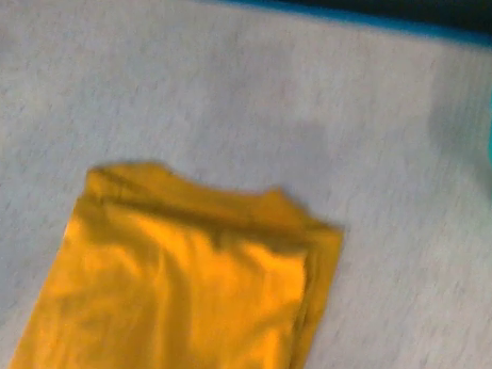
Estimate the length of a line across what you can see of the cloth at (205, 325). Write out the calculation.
Physical size ~ 23.2 cm
Endpoints: (49, 272), (304, 359)
Size in the image = sqrt((304 - 49)**2 + (359 - 272)**2) = 269 px
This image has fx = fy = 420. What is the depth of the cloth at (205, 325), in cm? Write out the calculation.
Depth = focal length * physical size / size in the image = 420 * 23.2 / 269 = 36.2 cm
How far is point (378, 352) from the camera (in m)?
0.35
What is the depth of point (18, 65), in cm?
49.0
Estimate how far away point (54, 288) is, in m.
0.36
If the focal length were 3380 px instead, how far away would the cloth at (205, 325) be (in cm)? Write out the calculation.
Depth = focal length * physical size / size in the image = 3380 * 23.2 / 269 = 291.5 cm
